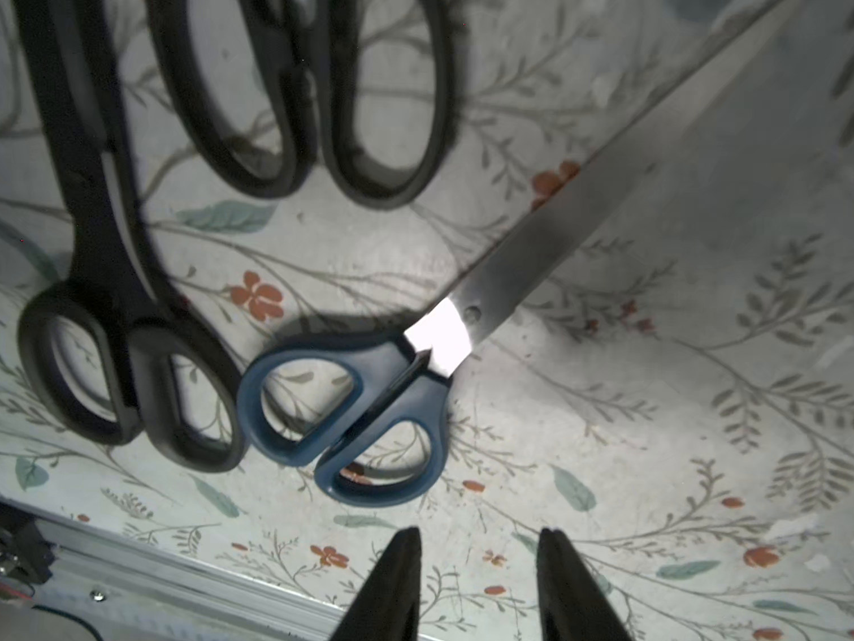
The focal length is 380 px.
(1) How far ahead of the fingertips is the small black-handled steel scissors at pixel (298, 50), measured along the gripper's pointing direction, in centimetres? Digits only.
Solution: 2.9
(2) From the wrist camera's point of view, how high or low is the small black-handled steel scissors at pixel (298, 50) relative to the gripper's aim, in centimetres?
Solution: up 10.1
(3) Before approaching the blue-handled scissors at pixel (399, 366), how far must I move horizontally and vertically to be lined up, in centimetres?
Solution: left 2.5, up 3.0
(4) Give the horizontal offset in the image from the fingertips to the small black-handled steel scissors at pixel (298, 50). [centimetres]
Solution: left 3.8
